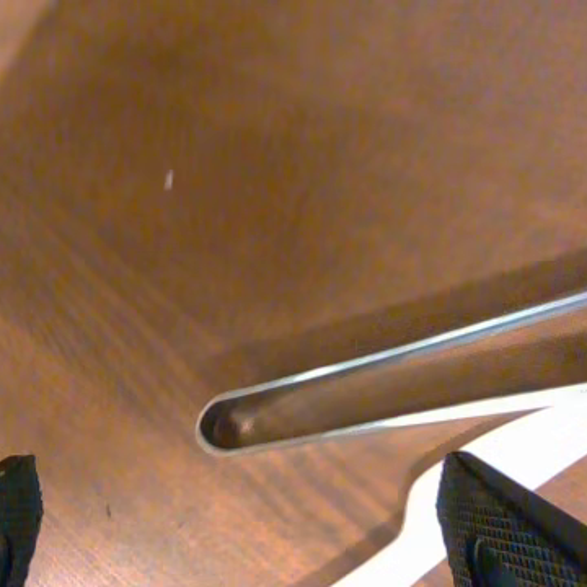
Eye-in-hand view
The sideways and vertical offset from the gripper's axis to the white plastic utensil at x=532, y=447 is 96 millimetres to the right and 49 millimetres down.
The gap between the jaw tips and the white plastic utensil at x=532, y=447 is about 124 millimetres.
